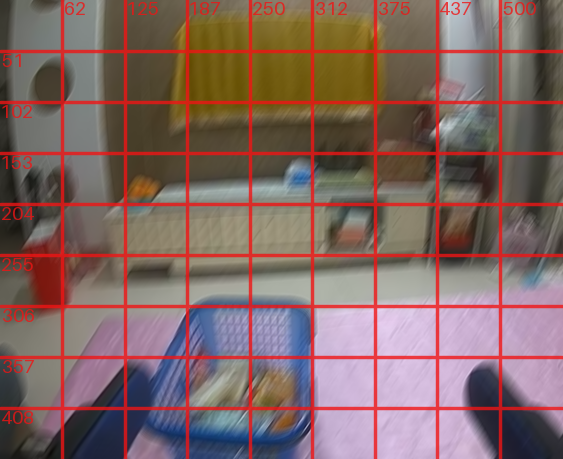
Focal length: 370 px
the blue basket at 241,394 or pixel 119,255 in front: The blue basket at 241,394.
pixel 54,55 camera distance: 1.68 m.
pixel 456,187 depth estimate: 1.78 m.
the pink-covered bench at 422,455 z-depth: 0.38 m.
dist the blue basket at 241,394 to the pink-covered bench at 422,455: 0.25 m.
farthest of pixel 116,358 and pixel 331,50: Pixel 331,50.
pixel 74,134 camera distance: 1.84 m.
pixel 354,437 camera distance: 0.42 m.
